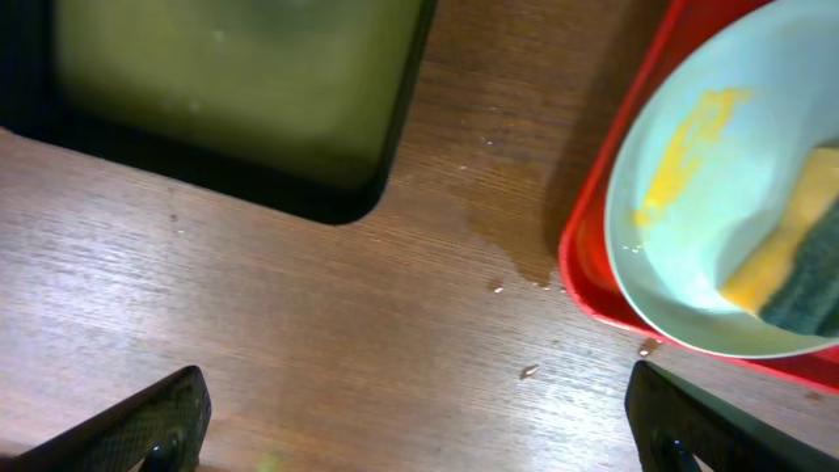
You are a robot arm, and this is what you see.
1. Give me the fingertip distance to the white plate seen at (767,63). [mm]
I estimate 234 millimetres.
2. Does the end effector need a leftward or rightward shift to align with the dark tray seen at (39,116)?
That's left.
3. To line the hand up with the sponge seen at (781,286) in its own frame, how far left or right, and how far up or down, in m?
Go 0.187 metres right and 0.046 metres down.
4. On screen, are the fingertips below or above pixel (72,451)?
The fingertips appear above pixel (72,451) in the photo.
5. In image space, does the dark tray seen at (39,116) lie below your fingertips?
No.
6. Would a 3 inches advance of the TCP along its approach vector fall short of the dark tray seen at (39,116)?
Yes
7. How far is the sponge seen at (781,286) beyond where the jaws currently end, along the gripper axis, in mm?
Still 114 millimetres.
